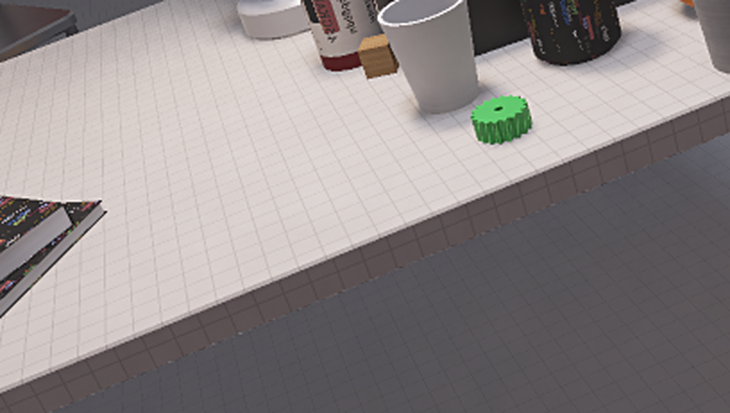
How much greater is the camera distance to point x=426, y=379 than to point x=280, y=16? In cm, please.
Something like 54 centimeters.
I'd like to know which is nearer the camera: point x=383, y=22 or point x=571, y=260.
That's point x=383, y=22.
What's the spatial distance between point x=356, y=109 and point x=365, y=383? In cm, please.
My estimate is 85 centimeters.
